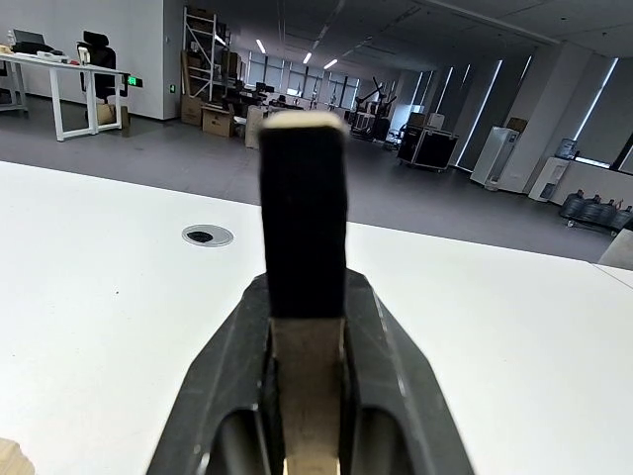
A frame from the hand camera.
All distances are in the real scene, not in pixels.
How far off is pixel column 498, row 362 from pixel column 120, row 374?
The distance is about 29.1 cm.
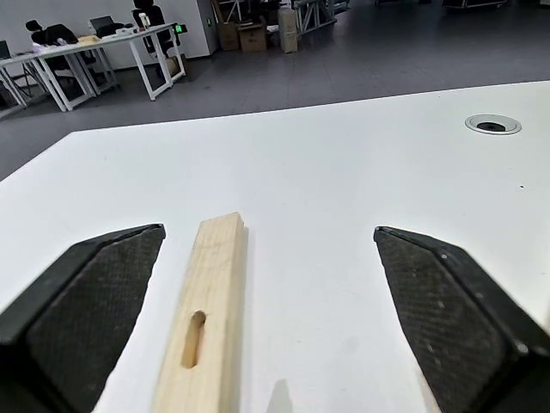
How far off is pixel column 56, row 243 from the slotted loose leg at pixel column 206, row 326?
The distance is about 25.0 cm.
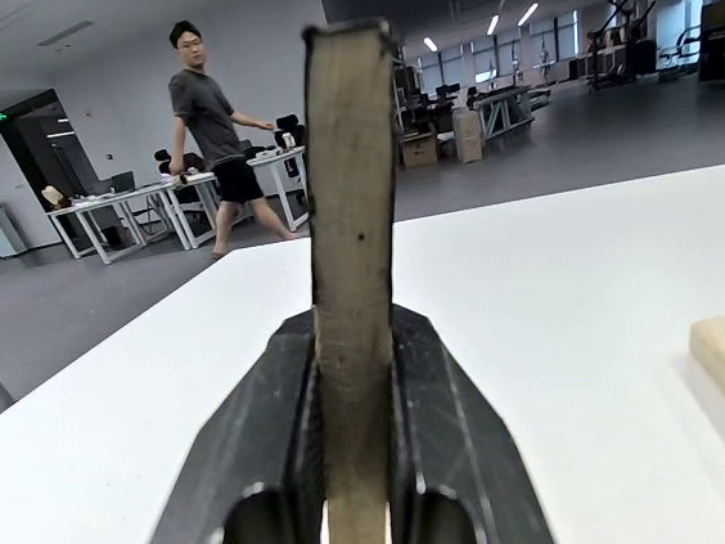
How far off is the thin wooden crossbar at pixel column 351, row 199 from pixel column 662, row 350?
The distance is about 22.2 cm.
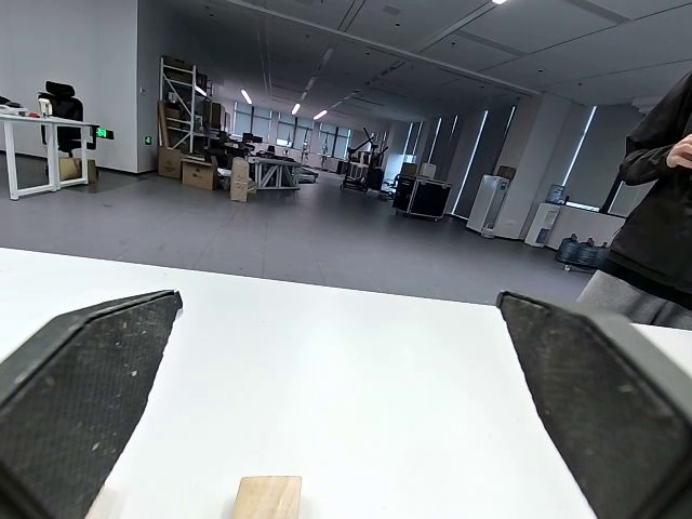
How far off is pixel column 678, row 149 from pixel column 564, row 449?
The distance is about 122.9 cm.
